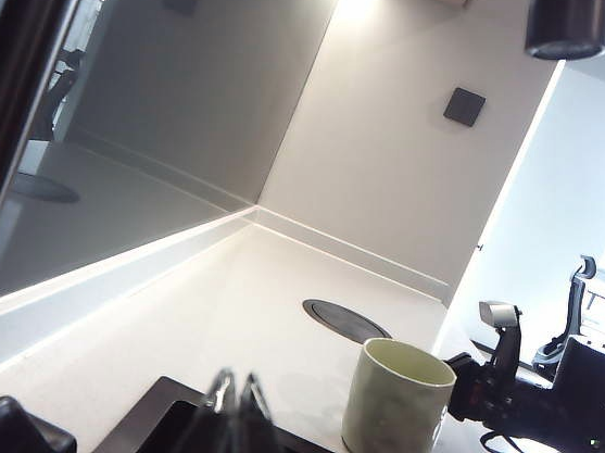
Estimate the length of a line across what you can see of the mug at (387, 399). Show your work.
Physical span ≈ 8.5 cm
Endpoints: (350, 389), (442, 415)
Apparent span = √((442 − 350)² + (415 − 389)²) = 96 px
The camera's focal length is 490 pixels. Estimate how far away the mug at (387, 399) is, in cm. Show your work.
Distance = focal length × physical span / apparent span = 490 × 8.5 / 96 = 43.4 cm
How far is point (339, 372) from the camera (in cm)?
62.9
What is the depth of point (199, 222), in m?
0.894
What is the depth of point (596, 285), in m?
3.923
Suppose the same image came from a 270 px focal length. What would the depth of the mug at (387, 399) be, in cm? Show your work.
Distance = focal length × physical span / apparent span = 270 × 8.5 / 96 = 23.9 cm
